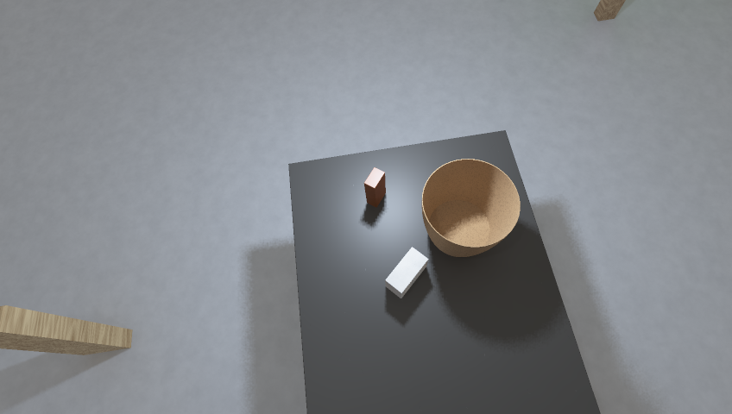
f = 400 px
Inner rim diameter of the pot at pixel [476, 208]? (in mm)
237
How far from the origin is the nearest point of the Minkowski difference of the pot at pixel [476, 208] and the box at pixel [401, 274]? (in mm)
44
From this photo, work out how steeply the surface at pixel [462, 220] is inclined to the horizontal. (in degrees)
0
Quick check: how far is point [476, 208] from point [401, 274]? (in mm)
323
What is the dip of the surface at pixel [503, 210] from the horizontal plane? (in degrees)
81
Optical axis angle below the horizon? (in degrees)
67
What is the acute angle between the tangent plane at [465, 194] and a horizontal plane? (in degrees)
76
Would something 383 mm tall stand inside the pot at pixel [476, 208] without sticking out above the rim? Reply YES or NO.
NO
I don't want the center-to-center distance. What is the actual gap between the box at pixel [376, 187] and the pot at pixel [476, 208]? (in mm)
126
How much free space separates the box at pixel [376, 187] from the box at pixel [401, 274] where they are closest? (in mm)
178
